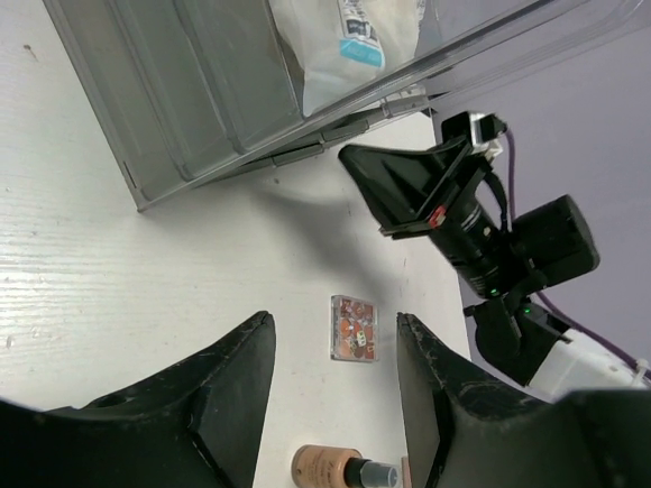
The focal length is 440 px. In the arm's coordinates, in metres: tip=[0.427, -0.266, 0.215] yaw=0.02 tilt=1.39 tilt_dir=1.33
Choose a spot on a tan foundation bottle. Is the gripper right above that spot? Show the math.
Tan foundation bottle: pixel (335, 470)
Going straight down, the gripper lands at: (75, 371)
Offset right in the image ≈ 0.186 m
Offset up in the image ≈ -0.059 m
Image right, in the arm's axes = (cos(yaw), sin(yaw)) = (cos(0.02), sin(0.02)) = (1.000, 0.020)
Image up, in the arm's axes = (-sin(yaw), cos(yaw)) = (-0.020, 1.000)
Move = offset right · image right + offset up · image up = 0.186 · (1.000, 0.020) + (-0.059) · (-0.020, 1.000) = (0.187, -0.055) m
Target = tip + move = (0.427, -0.266) + (0.187, -0.055) = (0.614, -0.321) m
Distance to move = √(0.187² + (-0.055)²) = 0.195 m
Lined up (within 0.02 m)? 0.195 ≥ 0.02, so no
